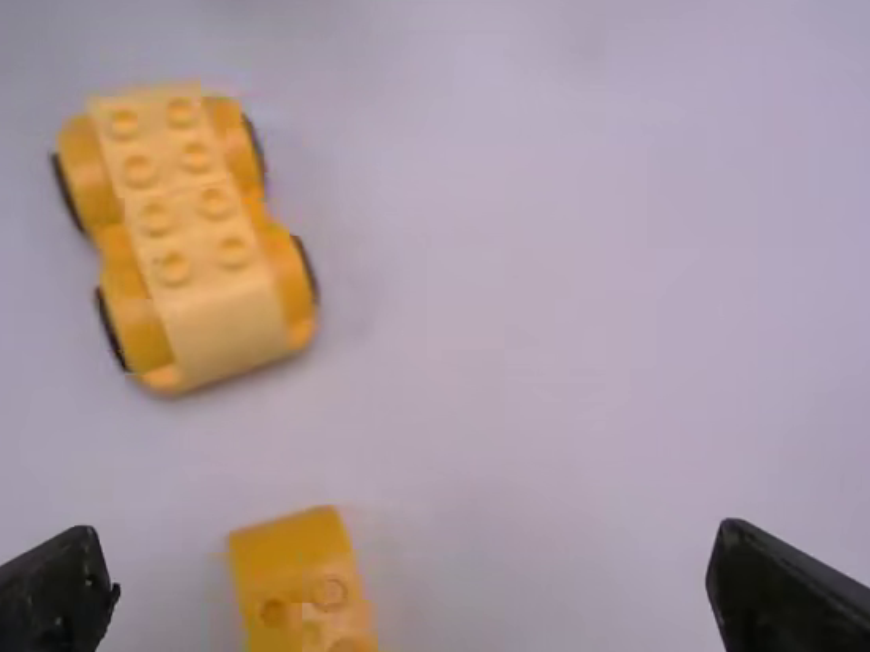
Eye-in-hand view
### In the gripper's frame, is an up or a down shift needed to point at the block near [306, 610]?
down

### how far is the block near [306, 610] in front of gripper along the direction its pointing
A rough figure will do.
4 centimetres

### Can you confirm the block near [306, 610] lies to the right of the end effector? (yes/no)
no

